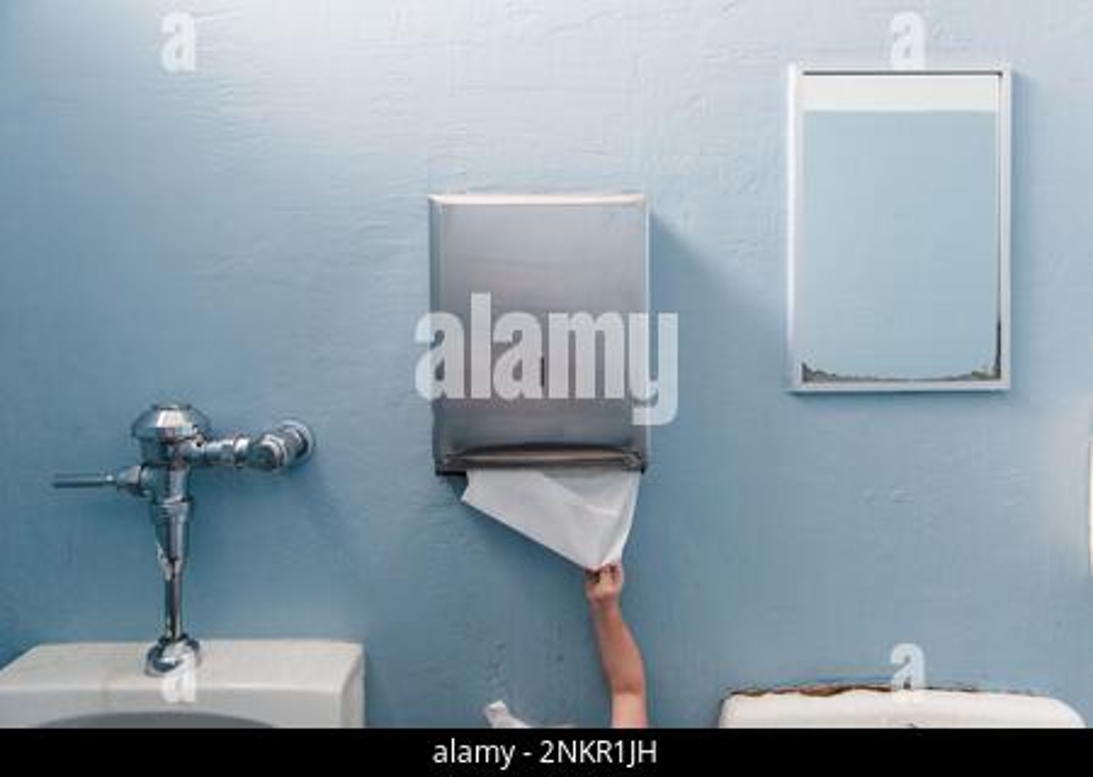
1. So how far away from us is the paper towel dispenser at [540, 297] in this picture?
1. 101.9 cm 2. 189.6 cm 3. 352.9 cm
2.
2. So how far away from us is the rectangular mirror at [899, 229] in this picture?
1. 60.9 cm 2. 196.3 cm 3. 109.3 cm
2.
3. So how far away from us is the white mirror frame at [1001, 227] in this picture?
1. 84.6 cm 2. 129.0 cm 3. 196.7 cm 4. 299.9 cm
3.
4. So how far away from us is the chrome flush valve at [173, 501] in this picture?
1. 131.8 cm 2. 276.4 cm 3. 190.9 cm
3.
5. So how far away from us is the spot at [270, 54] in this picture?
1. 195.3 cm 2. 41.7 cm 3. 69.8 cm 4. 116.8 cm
1.
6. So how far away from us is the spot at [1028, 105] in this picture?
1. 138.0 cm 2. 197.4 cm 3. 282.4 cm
2.
